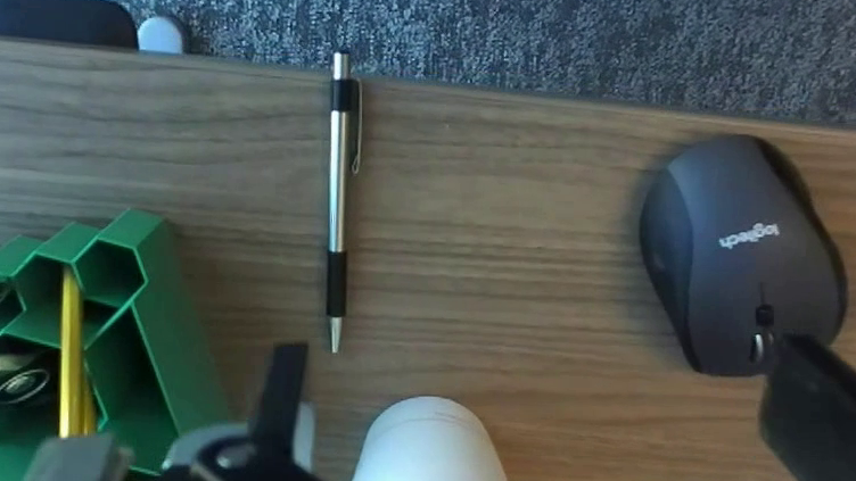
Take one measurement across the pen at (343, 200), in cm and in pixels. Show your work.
Real size ≈ 12.5 cm
Endpoints: (339, 348), (347, 54)
Size in pixels = √((347 - 339)² + (348 - 54)²) = 294 px
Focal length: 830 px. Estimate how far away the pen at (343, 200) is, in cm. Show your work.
Distance from the camera = focal length × real size / size in pixels = 830 × 12.5 / 294 = 35.3 cm
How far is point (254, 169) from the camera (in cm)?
34.0
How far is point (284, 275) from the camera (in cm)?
35.6
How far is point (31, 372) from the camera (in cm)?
31.1
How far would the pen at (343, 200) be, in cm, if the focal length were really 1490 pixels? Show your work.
Distance from the camera = focal length × real size / size in pixels = 1490 × 12.5 / 294 = 63.4 cm
